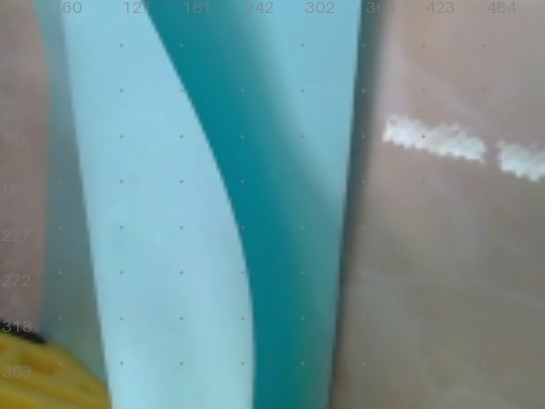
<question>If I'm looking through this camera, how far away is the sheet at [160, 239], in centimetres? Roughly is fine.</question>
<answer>10 cm</answer>
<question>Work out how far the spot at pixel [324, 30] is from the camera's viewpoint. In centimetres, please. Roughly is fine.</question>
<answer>9 cm</answer>
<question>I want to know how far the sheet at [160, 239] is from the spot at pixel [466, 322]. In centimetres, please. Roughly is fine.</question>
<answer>5 cm</answer>
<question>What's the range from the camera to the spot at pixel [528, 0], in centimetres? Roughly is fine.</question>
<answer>7 cm</answer>
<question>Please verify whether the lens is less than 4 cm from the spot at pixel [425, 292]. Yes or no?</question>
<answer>No</answer>
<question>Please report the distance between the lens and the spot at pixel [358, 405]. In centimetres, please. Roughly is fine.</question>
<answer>9 cm</answer>
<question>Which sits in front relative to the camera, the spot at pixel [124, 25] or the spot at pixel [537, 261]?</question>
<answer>The spot at pixel [537, 261]</answer>
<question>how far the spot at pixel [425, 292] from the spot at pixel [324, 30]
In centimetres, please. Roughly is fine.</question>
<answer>4 cm</answer>
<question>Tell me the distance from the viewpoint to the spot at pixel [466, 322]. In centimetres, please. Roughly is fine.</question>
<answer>8 cm</answer>
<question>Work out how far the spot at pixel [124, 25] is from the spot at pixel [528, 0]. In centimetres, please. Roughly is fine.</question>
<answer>6 cm</answer>
